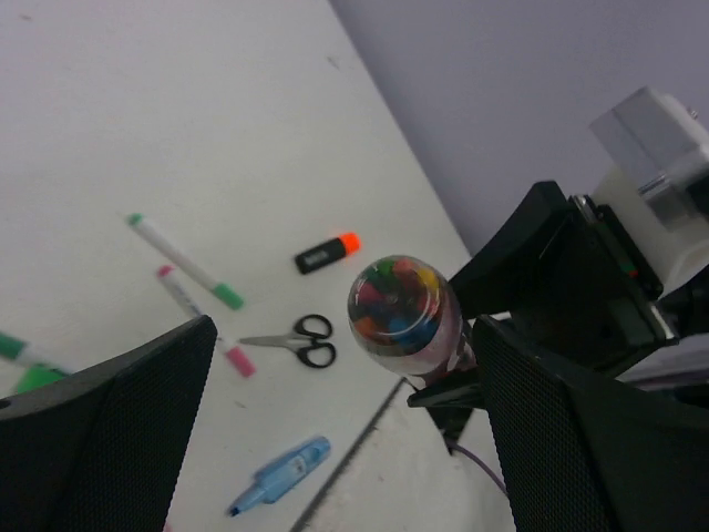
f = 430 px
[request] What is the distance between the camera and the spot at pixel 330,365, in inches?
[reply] 18.6
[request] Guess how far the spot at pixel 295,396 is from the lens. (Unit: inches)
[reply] 16.8
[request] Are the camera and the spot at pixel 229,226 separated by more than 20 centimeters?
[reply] yes
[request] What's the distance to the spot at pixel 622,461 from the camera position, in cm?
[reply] 6.9
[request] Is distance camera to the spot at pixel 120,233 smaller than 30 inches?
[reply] yes
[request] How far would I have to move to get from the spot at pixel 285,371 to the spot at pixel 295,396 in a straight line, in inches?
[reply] 1.0
